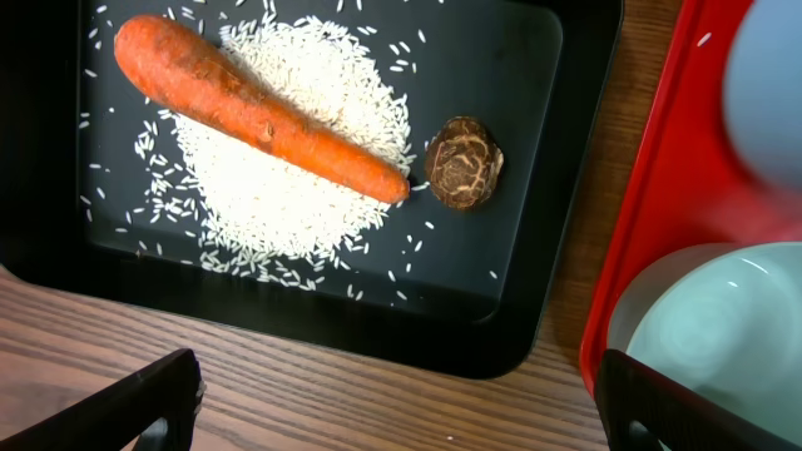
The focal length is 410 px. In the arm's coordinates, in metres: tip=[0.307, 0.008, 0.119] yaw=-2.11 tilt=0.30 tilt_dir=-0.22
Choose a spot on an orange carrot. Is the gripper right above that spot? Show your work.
Orange carrot: pixel (173, 64)
Going straight down, the gripper lands at: (423, 250)
Error right in the image ≈ -0.107 m
Error up in the image ≈ 0.087 m
Image right, in the arm's axes = (cos(yaw), sin(yaw)) = (cos(-2.11), sin(-2.11)) = (-0.513, -0.858)
Image up, in the arm's axes = (-sin(yaw), cos(yaw)) = (0.858, -0.513)
Move = error right × image right + error up × image up = -0.107 × (-0.513, -0.858) + 0.087 × (0.858, -0.513) = (0.130, 0.047) m
New position = tip + move = (0.307, 0.008) + (0.130, 0.047) = (0.437, 0.055) m
Distance to move = √(0.130² + 0.047²) = 0.138 m
Lined up (within 0.02 m)? 0.138 ≥ 0.02, so no
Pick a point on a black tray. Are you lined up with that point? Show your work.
Black tray: pixel (514, 58)
Going straight down, the gripper lands at: (423, 250)
Error right in the image ≈ 0.042 m
Error up in the image ≈ 0.097 m
Image right, in the arm's axes = (cos(yaw), sin(yaw)) = (cos(-2.11), sin(-2.11)) = (-0.513, -0.858)
Image up, in the arm's axes = (-sin(yaw), cos(yaw)) = (0.858, -0.513)
Move = error right × image right + error up × image up = 0.042 × (-0.513, -0.858) + 0.097 × (0.858, -0.513) = (0.062, -0.086) m
New position = tip + move = (0.307, 0.008) + (0.062, -0.086) = (0.369, -0.078) m
Distance to move = √(0.062² + (-0.086)²) = 0.106 m
Lined up (within 0.02 m)? 0.106 ≥ 0.02, so no
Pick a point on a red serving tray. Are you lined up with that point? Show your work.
Red serving tray: pixel (697, 202)
Going straight down, the gripper lands at: (423, 250)
Error right in the image ≈ 0.137 m
Error up in the image ≈ 0.027 m
Image right, in the arm's axes = (cos(yaw), sin(yaw)) = (cos(-2.11), sin(-2.11)) = (-0.513, -0.858)
Image up, in the arm's axes = (-sin(yaw), cos(yaw)) = (0.858, -0.513)
Move = error right × image right + error up × image up = 0.137 × (-0.513, -0.858) + 0.027 × (0.858, -0.513) = (-0.047, -0.131) m
New position = tip + move = (0.307, 0.008) + (-0.047, -0.131) = (0.260, -0.123) m
Distance to move = √((-0.047)² + (-0.131)²) = 0.139 m
Lined up (within 0.02 m)? 0.139 ≥ 0.02, so no
